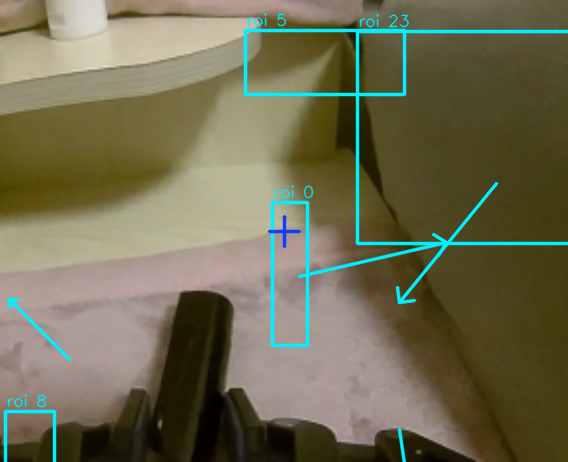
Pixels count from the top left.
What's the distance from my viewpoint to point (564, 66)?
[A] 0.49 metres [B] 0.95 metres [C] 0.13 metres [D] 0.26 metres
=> [C] 0.13 metres
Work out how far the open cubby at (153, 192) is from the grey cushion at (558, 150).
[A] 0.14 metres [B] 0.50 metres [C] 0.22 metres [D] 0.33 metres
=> [C] 0.22 metres
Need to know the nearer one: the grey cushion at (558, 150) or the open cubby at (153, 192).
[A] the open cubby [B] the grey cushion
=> [B] the grey cushion
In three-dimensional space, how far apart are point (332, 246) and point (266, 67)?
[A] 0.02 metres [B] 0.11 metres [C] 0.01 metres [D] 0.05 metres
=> [B] 0.11 metres
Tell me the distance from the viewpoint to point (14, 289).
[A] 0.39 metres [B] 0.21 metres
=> [B] 0.21 metres
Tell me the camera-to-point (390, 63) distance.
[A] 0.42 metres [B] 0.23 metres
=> [B] 0.23 metres
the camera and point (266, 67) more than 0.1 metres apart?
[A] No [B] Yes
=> [B] Yes
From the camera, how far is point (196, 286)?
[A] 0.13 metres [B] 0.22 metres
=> [B] 0.22 metres
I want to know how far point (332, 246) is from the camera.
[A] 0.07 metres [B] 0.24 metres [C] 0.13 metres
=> [B] 0.24 metres
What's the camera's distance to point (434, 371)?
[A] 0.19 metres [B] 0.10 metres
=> [A] 0.19 metres
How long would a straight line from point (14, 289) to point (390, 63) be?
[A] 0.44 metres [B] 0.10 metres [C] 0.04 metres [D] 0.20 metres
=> [D] 0.20 metres
